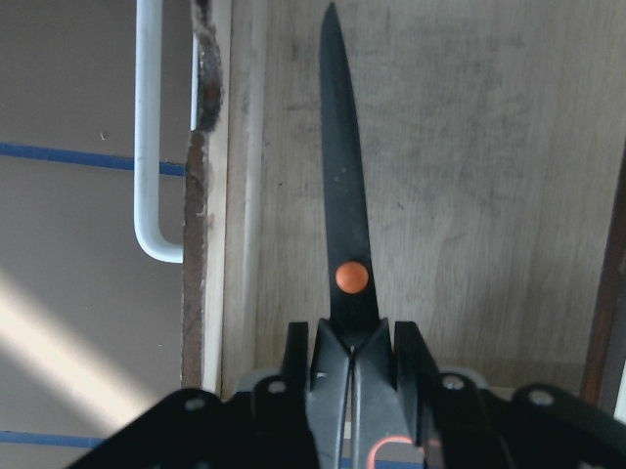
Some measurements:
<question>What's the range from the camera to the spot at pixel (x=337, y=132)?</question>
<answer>about 5.2 in</answer>
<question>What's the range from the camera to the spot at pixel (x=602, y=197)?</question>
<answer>about 9.6 in</answer>
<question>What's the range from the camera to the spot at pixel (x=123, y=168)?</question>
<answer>about 14.2 in</answer>
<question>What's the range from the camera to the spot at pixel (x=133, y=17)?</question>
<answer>about 13.5 in</answer>
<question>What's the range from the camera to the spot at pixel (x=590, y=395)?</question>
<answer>about 7.1 in</answer>
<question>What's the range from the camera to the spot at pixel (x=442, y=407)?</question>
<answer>about 3.9 in</answer>
